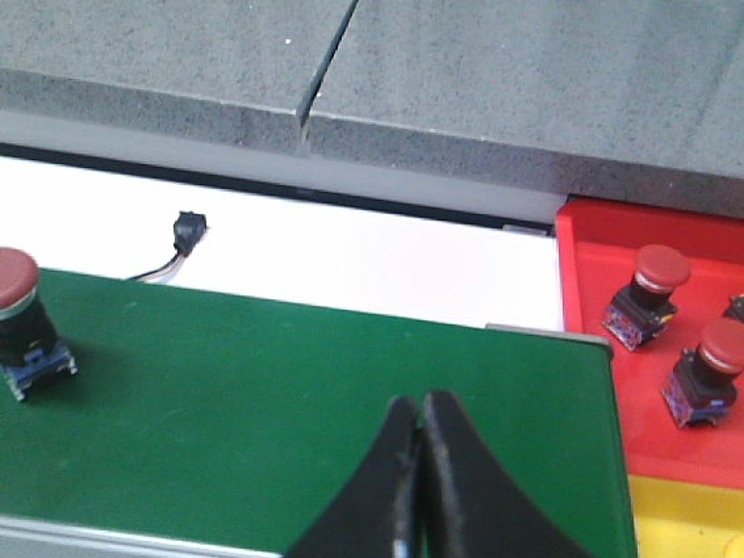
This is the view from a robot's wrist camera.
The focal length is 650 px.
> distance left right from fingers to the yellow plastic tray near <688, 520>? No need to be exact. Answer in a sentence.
My estimate is 156 millimeters right.
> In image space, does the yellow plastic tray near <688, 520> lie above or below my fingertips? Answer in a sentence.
The yellow plastic tray near <688, 520> appears below the fingertips in the frame.
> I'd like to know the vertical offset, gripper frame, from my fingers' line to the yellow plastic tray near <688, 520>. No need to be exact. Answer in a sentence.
Move 205 millimeters down.
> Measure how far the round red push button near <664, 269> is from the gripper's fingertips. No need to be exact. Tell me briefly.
Around 358 millimeters, I'd say.
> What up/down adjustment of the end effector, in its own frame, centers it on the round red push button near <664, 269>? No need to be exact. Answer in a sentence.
Move the gripper 82 millimeters down.
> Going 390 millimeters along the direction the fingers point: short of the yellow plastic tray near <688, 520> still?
Nope
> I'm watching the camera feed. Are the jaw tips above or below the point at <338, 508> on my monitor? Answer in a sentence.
In the 2D image, the jaw tips are above the point at <338, 508>.
